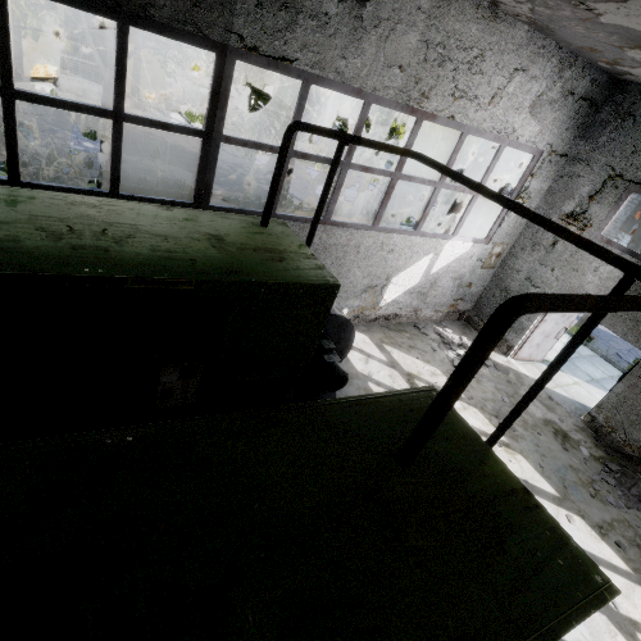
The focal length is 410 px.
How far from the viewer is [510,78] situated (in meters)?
8.55

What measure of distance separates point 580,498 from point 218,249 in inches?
325

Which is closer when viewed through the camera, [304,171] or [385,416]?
[385,416]

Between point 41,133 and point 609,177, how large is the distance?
18.7m

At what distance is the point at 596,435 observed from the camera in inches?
408

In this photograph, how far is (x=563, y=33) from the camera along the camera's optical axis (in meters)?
7.70

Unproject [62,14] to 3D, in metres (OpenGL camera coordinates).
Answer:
(-5.64, 6.65, -8.67)

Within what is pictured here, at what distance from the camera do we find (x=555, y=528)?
3221mm

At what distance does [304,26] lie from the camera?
6175 millimetres

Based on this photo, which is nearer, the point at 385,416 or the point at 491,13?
the point at 385,416

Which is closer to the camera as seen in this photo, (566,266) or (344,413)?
(344,413)

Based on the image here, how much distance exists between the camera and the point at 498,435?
576 centimetres

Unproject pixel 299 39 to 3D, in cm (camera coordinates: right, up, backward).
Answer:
(-34, 424, -625)

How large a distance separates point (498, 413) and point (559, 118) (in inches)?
272

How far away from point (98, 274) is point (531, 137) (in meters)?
9.89

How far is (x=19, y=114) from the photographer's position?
16.4 metres

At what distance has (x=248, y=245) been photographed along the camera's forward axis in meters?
5.60

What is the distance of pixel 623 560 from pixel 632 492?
2089 millimetres

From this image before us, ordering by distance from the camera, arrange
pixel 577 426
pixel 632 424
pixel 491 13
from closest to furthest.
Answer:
pixel 491 13 < pixel 632 424 < pixel 577 426

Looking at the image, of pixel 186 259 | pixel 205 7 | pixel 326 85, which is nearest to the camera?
pixel 186 259

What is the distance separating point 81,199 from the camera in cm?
512

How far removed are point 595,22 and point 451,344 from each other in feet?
24.3

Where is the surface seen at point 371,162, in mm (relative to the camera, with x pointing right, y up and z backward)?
(3934, 12633, -33372)
